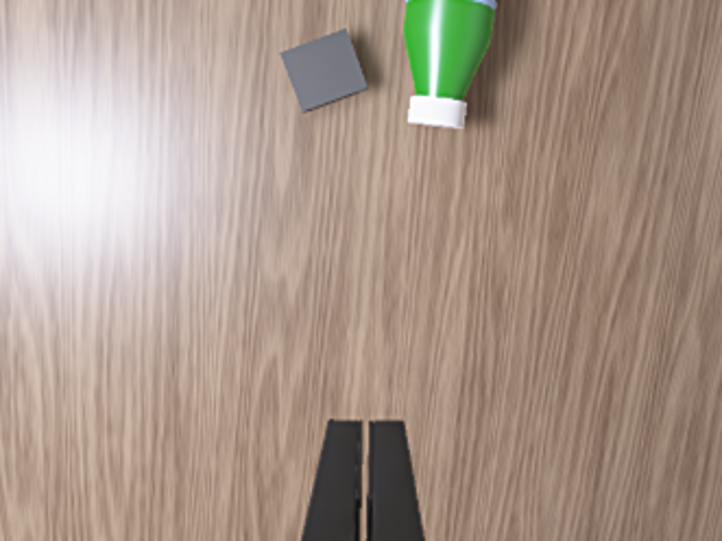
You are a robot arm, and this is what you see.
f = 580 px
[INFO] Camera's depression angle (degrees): 77°
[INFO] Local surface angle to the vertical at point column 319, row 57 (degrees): 90°
